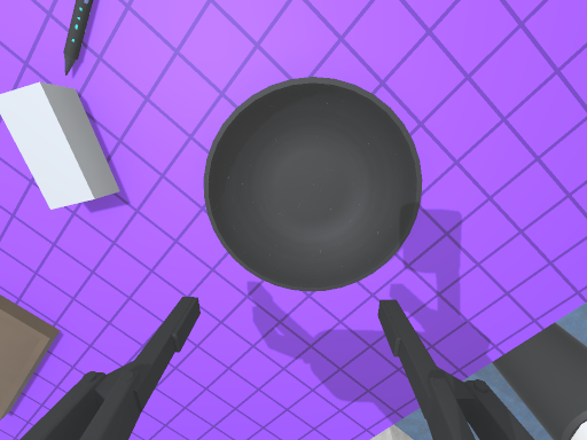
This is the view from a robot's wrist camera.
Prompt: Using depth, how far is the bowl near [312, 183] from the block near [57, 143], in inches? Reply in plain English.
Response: About 6.7 inches.

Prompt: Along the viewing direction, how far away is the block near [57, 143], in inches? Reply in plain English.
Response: It's 6.8 inches away.

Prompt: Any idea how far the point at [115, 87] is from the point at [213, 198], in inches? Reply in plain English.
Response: Roughly 4.3 inches.

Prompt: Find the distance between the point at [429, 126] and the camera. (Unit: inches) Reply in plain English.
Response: I'd estimate 7.1 inches.

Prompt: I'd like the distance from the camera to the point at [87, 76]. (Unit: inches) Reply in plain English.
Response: 7.2 inches or so.

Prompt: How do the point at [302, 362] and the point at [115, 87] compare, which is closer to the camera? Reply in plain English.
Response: The closer one is the point at [115, 87].

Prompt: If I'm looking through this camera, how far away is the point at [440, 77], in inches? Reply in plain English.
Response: Somewhere near 6.8 inches.

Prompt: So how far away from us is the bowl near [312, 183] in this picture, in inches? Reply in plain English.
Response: Approximately 7.6 inches.

